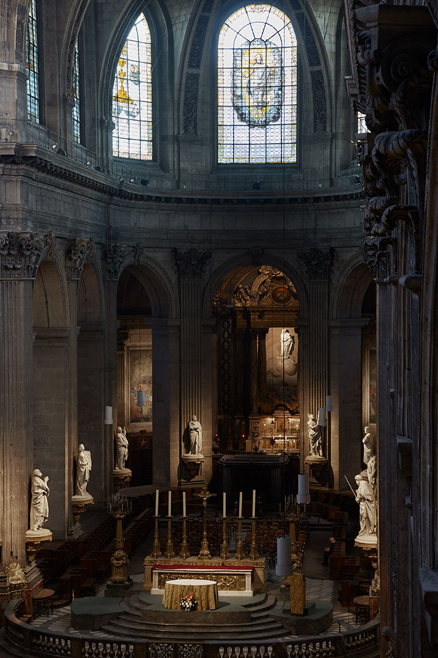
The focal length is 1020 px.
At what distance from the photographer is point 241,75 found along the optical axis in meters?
34.4

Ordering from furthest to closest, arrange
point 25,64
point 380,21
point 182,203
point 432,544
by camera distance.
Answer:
point 182,203 → point 25,64 → point 432,544 → point 380,21

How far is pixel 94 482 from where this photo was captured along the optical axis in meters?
30.1

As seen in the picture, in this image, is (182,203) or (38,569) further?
(182,203)

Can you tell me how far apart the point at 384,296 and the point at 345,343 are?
18.3 meters

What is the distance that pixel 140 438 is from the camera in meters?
38.4

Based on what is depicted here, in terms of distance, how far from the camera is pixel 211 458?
3386 centimetres

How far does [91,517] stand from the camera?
1152 inches

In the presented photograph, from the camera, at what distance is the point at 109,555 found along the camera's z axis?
2533 cm

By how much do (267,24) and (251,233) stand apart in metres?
7.03

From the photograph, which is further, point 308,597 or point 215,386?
point 215,386

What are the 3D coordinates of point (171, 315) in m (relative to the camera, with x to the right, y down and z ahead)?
(-1.55, -0.42, 33.14)

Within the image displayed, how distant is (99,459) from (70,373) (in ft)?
14.9

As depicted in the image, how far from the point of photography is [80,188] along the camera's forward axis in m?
27.1

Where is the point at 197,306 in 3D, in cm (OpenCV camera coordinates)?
(-68, -72, 3326)

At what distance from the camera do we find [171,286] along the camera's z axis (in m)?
33.1

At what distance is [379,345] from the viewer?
655 inches

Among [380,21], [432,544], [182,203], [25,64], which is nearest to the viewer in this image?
[380,21]

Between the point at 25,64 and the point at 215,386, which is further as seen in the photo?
the point at 215,386

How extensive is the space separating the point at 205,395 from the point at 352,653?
14667 millimetres

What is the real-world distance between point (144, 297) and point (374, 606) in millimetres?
20085

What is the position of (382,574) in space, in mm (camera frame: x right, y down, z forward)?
(2601, 3889, 16200)

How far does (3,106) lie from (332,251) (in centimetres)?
1353
